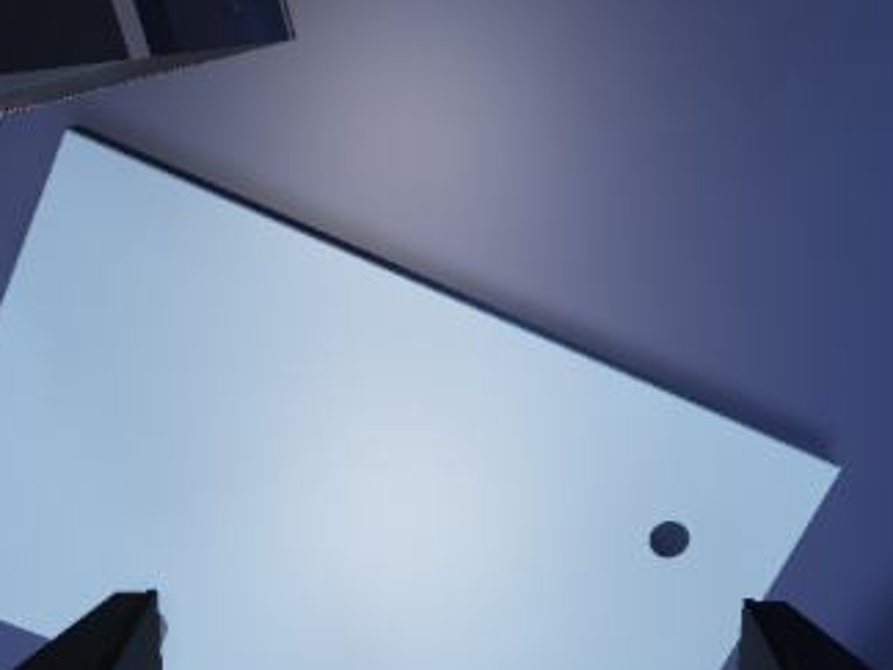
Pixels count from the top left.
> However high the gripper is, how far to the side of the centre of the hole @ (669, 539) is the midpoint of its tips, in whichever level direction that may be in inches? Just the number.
2.6
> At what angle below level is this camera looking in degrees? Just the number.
72
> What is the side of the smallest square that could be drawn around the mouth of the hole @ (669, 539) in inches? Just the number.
0.4
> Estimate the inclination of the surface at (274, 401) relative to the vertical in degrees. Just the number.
90
